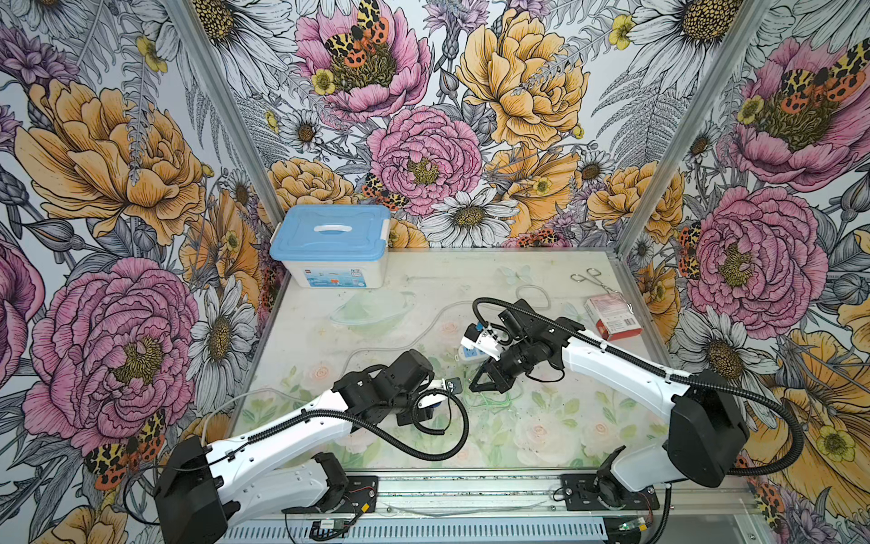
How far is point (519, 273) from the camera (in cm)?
117.5
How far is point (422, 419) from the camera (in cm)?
68.1
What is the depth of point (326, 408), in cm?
51.6
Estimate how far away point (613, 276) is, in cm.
116.6
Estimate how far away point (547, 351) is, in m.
0.60
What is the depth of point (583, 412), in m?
0.87
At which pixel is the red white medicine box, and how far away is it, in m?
(614, 319), 1.002 m
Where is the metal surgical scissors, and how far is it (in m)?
(594, 274), 1.171 m
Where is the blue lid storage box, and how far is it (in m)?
(323, 257), 0.990 m
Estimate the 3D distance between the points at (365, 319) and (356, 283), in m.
0.12
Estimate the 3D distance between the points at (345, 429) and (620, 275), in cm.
104.7
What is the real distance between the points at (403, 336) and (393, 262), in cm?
29.9
